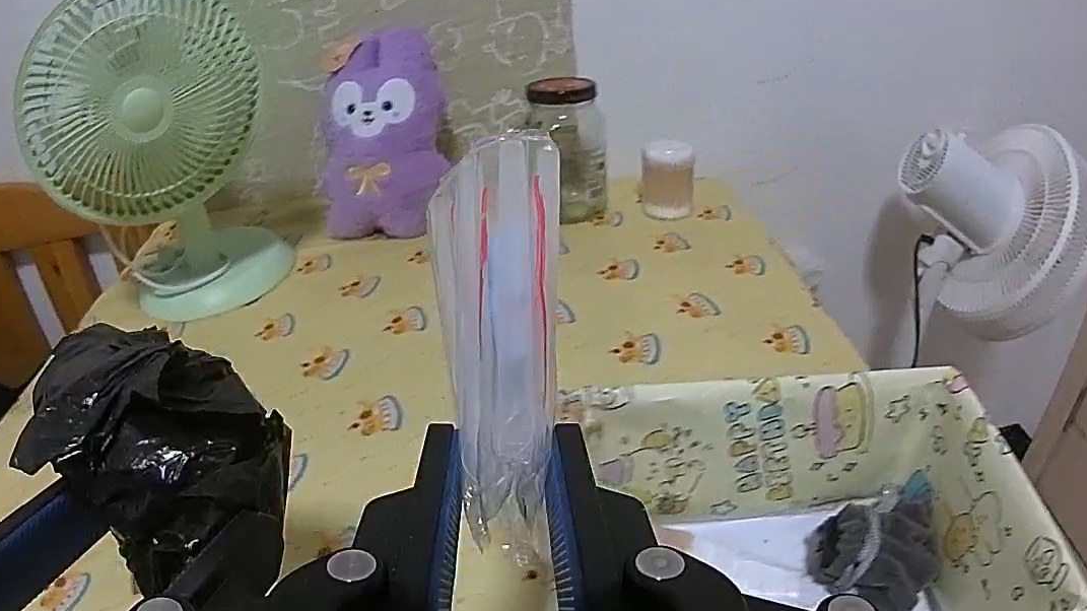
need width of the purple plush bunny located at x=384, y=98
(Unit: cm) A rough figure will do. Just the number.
12

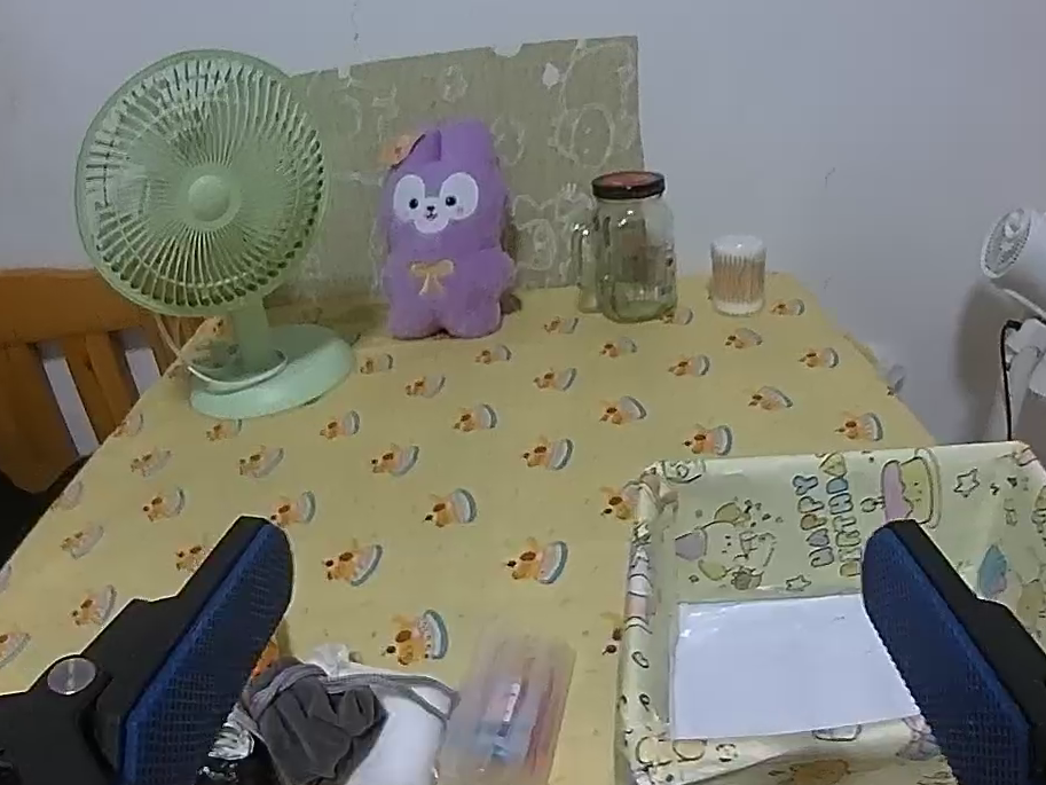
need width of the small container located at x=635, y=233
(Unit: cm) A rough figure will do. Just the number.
8

